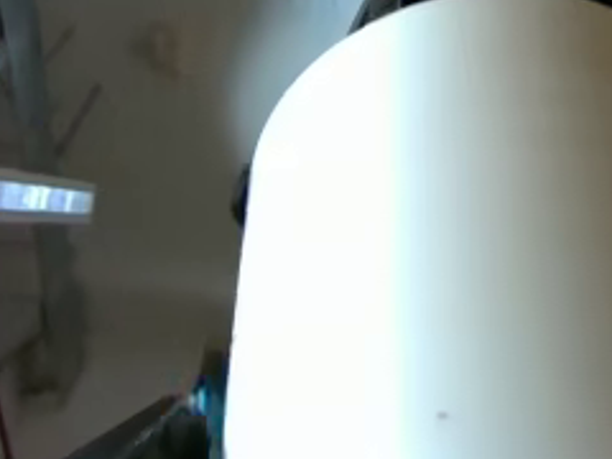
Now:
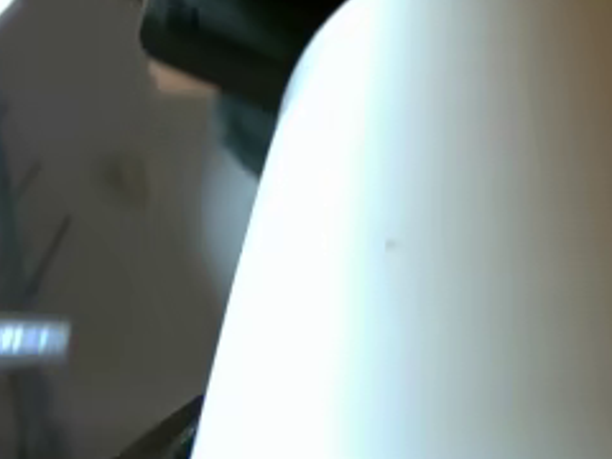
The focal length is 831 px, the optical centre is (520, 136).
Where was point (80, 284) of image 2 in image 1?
[108, 152]
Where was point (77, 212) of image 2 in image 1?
[107, 81]
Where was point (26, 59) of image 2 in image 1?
out of view
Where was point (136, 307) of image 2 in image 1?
[159, 179]
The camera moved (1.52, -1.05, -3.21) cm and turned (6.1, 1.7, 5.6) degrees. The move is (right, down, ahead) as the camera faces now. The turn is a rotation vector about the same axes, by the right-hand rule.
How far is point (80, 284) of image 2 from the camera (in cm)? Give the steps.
Same point in image 1: (108, 152)
Lens distortion: small
With the camera's turn undone = (108, 152) rotated by (-6.1, -1.7, -5.6) degrees = (80, 284)
Parallax in x = 80 - 80 = 0 px, too small to triangulate
Depth ~ 442.2 cm
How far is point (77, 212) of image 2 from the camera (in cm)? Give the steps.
Same point in image 1: (107, 81)
Lens distortion: small
With the camera's turn undone = (107, 81) rotated by (-6.1, -1.7, -5.6) degrees = (76, 212)
Parallax in x = 76 - 77 = -1 px, too small to triangulate
Depth ~ 423.5 cm
